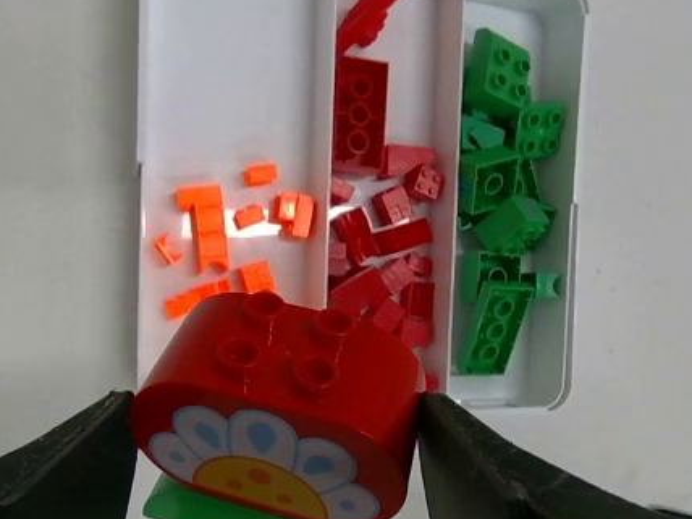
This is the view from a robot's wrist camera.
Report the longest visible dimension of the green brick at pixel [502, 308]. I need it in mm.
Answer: 64
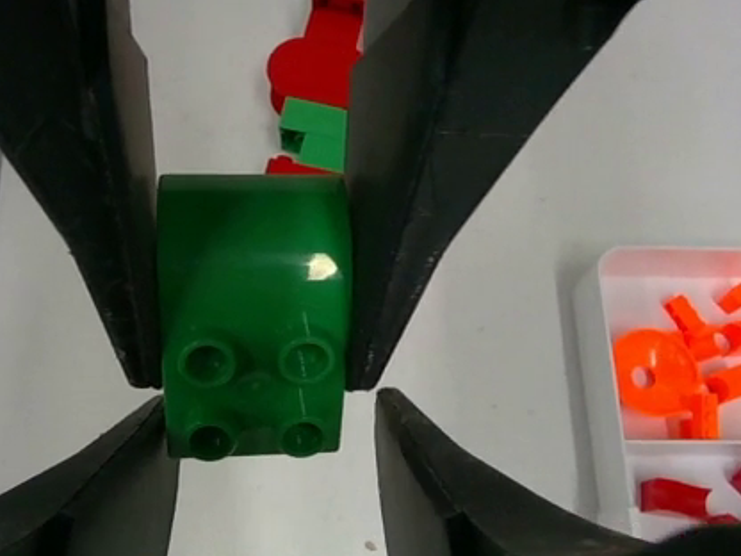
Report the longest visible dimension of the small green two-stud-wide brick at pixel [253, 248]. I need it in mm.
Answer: 50
